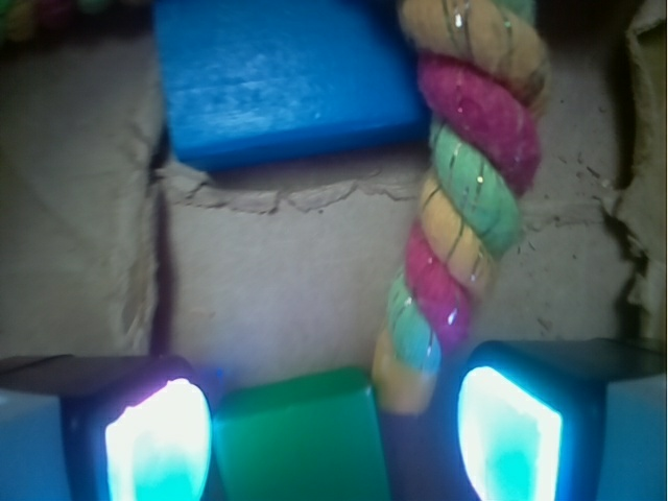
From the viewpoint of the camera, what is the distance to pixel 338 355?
2.40 inches

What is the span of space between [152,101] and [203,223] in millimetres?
26

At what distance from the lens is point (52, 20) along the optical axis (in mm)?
63

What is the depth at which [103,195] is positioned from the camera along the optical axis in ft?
0.211

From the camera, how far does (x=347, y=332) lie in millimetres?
61

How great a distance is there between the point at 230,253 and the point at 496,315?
0.164ft

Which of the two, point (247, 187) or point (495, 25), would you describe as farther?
point (247, 187)

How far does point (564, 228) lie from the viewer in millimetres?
62

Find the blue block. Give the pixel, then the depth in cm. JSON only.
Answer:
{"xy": [282, 85], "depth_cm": 5.4}

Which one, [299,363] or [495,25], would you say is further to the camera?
[299,363]

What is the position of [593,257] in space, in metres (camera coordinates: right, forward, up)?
(0.052, 0.062, 0.000)

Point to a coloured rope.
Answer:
(459, 208)

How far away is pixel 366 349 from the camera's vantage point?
0.061 metres

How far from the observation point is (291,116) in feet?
0.176

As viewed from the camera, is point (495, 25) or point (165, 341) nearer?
point (495, 25)

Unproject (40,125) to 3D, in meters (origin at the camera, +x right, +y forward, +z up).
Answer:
(-0.057, 0.066, 0.026)

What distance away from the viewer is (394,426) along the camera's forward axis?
0.059 m

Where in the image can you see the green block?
[299,438]

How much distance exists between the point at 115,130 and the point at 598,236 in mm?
95

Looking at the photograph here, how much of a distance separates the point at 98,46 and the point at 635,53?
0.110 metres
